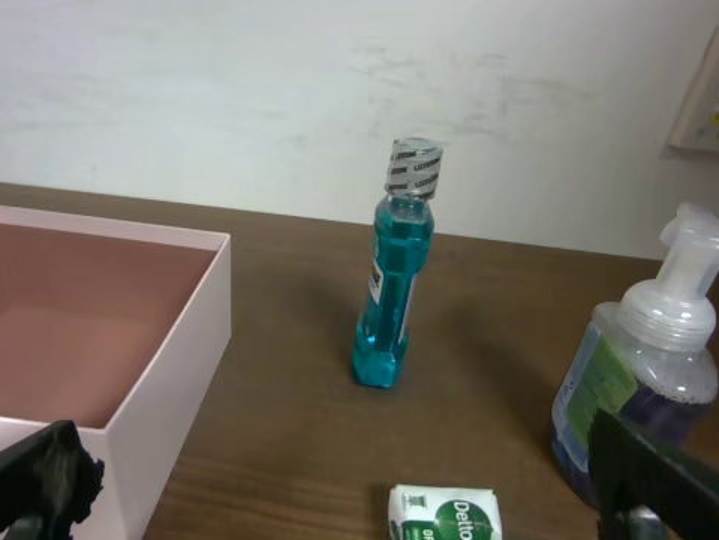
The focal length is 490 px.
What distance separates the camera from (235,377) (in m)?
0.353

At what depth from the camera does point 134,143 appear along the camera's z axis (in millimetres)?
587

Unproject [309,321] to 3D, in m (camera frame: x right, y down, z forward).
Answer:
(-0.045, 0.046, 0.428)

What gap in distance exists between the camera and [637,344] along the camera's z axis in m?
0.274

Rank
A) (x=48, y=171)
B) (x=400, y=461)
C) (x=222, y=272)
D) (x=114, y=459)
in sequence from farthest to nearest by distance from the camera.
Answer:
(x=48, y=171), (x=222, y=272), (x=400, y=461), (x=114, y=459)

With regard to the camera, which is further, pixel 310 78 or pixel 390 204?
pixel 310 78

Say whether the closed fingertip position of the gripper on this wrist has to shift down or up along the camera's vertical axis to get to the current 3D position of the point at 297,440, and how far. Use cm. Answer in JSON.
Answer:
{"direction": "down", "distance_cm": 7.5}

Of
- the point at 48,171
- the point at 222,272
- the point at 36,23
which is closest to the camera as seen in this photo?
the point at 222,272

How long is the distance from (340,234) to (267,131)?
15.3 cm

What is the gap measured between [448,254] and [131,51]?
0.439 m

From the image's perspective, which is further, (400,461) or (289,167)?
(289,167)

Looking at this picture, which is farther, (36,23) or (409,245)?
(36,23)

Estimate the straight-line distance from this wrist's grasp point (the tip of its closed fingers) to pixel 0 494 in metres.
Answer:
0.052

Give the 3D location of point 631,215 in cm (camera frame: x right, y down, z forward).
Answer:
(32.9, -6.7, 62.0)

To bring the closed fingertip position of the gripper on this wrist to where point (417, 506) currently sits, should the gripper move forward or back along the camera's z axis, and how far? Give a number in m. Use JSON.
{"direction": "forward", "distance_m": 0.153}

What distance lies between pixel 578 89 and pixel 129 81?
0.512 metres

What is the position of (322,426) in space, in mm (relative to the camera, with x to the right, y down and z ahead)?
(-25, 104, 323)

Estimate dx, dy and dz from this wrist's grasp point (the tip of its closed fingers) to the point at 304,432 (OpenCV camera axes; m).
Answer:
(-0.028, 0.072, 0.222)

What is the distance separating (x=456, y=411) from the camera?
1.166 feet

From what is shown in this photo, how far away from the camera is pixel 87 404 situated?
12.14 inches

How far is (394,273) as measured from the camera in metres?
0.318

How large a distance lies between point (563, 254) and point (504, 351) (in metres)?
0.257

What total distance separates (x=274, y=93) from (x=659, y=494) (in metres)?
0.557

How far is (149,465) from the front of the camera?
23.6 cm

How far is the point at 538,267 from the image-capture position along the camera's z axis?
0.586m

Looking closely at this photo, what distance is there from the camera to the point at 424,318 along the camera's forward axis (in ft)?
1.506

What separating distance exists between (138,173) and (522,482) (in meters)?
0.550
